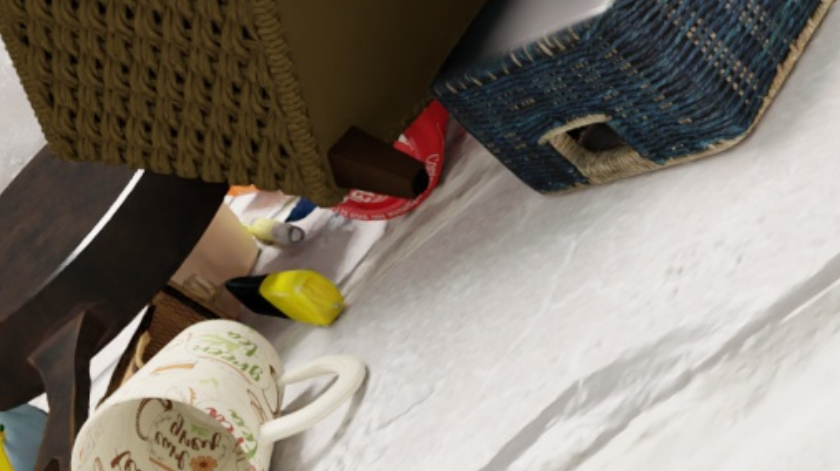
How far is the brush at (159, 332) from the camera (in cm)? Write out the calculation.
Edge pixels: (102, 397), (238, 310)
Real span across the line of sight: about 9.4 cm
Span in pixels = sqrt((238 - 102)^2 + (397 - 310)^2) = 161 px
Focal length: about 1520 px
Distance from the camera = focal length * real span / span in pixels = 1520 * 9.4 / 161 = 88.7 cm
